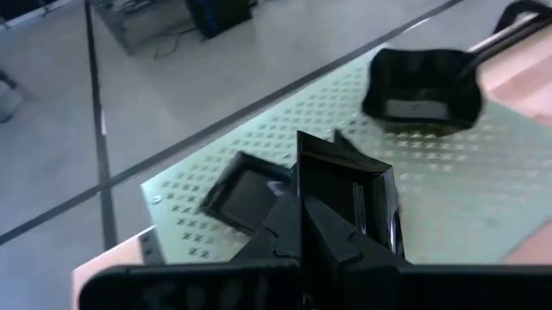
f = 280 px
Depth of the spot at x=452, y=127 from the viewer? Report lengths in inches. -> 8.2
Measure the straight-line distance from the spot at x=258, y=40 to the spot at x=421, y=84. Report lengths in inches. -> 89.5
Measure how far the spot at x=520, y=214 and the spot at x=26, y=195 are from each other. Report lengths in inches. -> 96.6
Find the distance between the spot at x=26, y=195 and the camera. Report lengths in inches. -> 71.5
